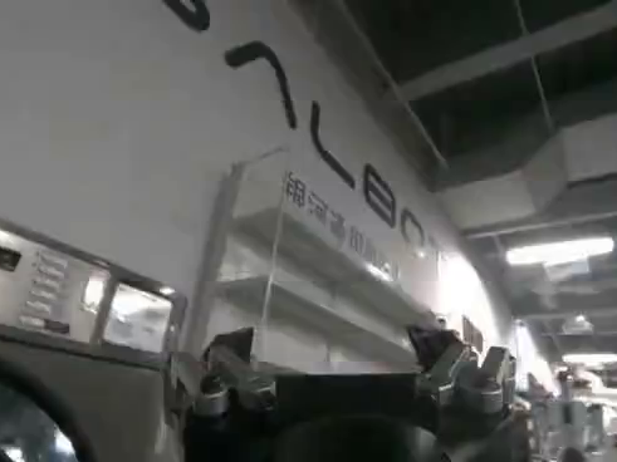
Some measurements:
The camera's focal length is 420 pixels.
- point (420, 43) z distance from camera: 4.00m.
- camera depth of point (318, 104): 3.03m.
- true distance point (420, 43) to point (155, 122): 3.09m.
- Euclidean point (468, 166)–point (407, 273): 1.72m.
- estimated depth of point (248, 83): 2.40m.
